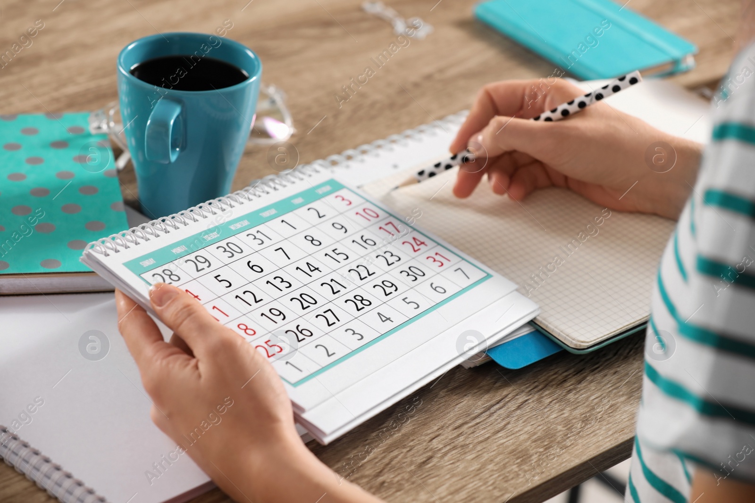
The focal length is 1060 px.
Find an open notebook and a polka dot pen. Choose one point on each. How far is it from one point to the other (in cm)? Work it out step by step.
Open notebook: at (562, 234), depth ≈ 60.1 cm
Polka dot pen: at (543, 116), depth ≈ 61.9 cm
Offset across the image ≈ 7.0 cm
Depth offset = 61.9 - 60.1 = 1.8 cm
Total distance = √(offset across the image² + depth offset²) = √(7.0² + 1.8²) = 7.2 cm
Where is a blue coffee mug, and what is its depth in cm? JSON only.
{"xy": [186, 121], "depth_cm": 55.9}
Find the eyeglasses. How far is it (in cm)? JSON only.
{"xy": [258, 135], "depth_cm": 67.3}
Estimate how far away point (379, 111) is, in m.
0.709
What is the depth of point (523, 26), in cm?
80.7
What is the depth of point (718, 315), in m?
0.412
